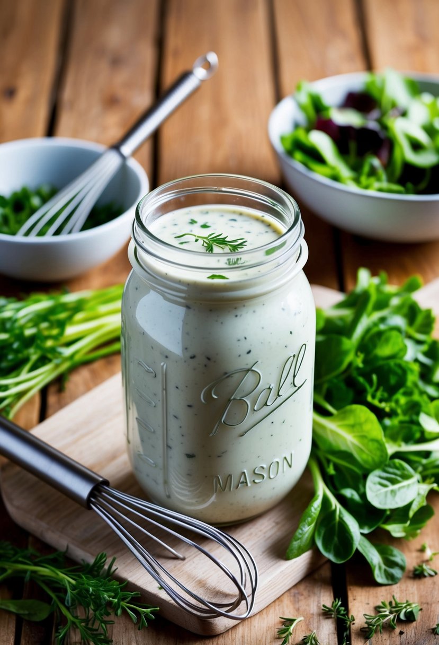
depth of the whisk handle at (167,103)
Give it in mm. Roughly is fine.
approx. 732 millimeters
How far is the jar lip at (217,190) from the fresh herb sprig at (217,242)? Give it in mm. Roughly is fine.
approx. 44 millimeters
Report the depth value at the jar lip. Give it in mm. Roughly is fine.
approx. 510 millimeters
